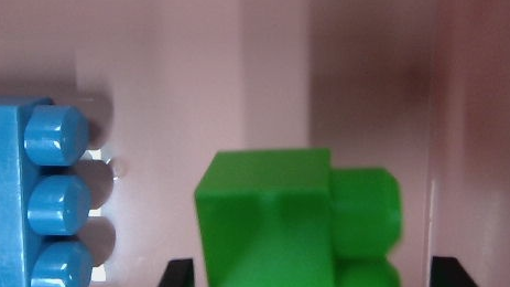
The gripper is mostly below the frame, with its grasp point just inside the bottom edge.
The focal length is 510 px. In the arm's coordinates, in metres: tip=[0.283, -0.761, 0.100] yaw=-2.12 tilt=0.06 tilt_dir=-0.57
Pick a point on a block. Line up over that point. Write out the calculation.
Block: pixel (10, 208)
Spot straight below the gripper: (310, 279)
Error right in the image ≈ -0.124 m
Error up in the image ≈ 0.010 m
Image right, in the arm's axes = (cos(yaw), sin(yaw)) = (cos(-2.12), sin(-2.12)) = (-0.522, -0.853)
Image up, in the arm's axes = (-sin(yaw), cos(yaw)) = (0.853, -0.522)
Move = error right * image right + error up * image up = -0.124 * (-0.522, -0.853) + 0.010 * (0.853, -0.522) = (0.073, 0.101) m
New position = tip + move = (0.283, -0.761) + (0.073, 0.101) = (0.356, -0.660) m
Distance to move = sqrt(0.073^2 + 0.101^2) = 0.125 m
Lined up before the move (within 0.02 m)? 0.125 >= 0.02, so no
